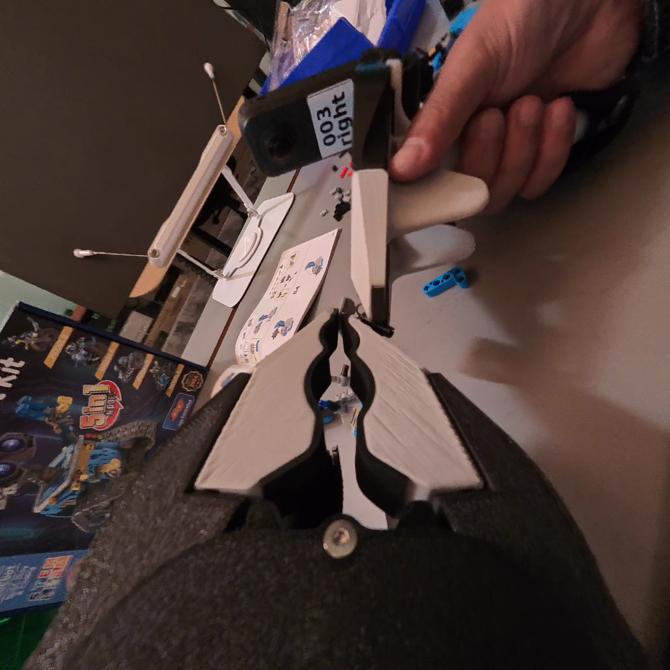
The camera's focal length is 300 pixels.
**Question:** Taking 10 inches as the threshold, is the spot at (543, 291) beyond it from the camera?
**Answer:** Nope.

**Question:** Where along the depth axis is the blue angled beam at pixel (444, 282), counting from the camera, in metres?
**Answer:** 0.212 metres.

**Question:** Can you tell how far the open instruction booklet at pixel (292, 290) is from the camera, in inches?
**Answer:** 15.0 inches.

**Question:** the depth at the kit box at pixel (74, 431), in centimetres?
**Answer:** 36.7 centimetres.

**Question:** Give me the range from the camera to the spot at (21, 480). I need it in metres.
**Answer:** 0.339 metres.

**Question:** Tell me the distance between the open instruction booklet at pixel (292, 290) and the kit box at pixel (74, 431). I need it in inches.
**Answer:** 12.1 inches.

